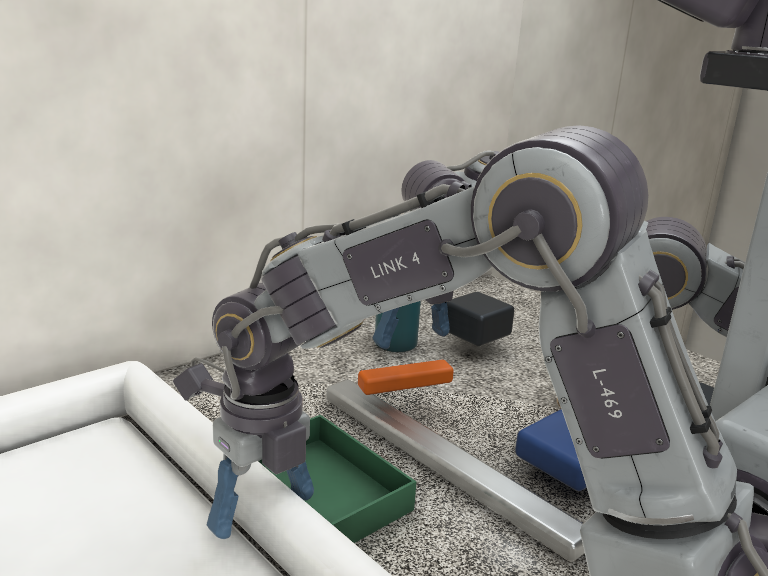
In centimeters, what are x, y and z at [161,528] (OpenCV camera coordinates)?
(-20.5, 22.1, 67.0)

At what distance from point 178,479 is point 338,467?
170mm

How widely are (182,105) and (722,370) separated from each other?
66.7 cm

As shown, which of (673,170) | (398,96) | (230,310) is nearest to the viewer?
(230,310)

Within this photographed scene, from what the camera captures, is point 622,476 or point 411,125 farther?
point 411,125

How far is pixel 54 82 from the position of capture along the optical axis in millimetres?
785

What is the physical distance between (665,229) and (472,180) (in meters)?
0.210

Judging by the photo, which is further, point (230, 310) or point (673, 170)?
point (673, 170)

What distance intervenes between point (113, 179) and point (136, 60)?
5.51 inches

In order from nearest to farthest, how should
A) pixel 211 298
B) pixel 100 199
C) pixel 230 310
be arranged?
pixel 230 310
pixel 100 199
pixel 211 298

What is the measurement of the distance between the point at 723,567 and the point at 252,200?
2.450ft

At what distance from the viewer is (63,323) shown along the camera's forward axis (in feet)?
2.868

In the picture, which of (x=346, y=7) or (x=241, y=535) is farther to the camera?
(x=346, y=7)

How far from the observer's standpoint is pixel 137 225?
2.950ft

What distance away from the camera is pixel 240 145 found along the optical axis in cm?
96.2

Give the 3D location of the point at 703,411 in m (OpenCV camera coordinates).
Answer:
(0.185, 0.072, 0.422)

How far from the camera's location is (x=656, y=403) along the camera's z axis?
1.334 ft

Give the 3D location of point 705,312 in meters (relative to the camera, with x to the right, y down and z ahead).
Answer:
(0.338, 0.026, 0.766)

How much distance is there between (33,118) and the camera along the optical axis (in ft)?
2.567

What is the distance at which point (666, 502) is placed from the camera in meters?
0.410

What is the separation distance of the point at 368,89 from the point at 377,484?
58.6 cm

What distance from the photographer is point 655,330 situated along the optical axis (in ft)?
1.336

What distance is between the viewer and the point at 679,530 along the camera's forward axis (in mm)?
416
